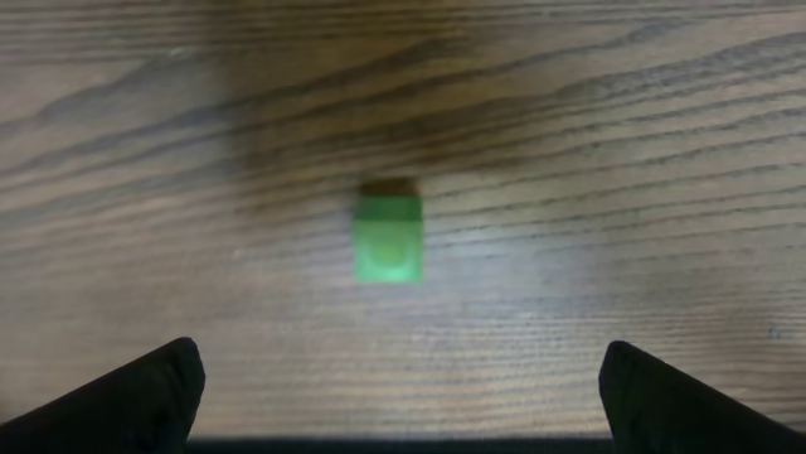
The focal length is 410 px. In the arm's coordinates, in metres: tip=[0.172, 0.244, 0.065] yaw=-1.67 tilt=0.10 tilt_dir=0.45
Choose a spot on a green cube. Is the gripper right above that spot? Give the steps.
Green cube: at (388, 240)
Spot straight below the gripper: (412, 251)
Gap right in the picture: about -0.008 m
Gap up in the picture: about 0.004 m
Picture right, in the arm's axes = (cos(yaw), sin(yaw)) = (cos(-1.67), sin(-1.67)) = (-0.099, -0.995)
Picture up, in the arm's axes = (-sin(yaw), cos(yaw)) = (0.995, -0.099)
Move = gap right * picture right + gap up * picture up = -0.008 * (-0.099, -0.995) + 0.004 * (0.995, -0.099) = (0.005, 0.008) m
Target = tip + move = (0.172, 0.244) + (0.005, 0.008) = (0.177, 0.252) m
Length of the move = sqrt(0.005^2 + 0.008^2) = 0.009 m
Lined up (within 0.02 m)? 0.009 < 0.02, so yes
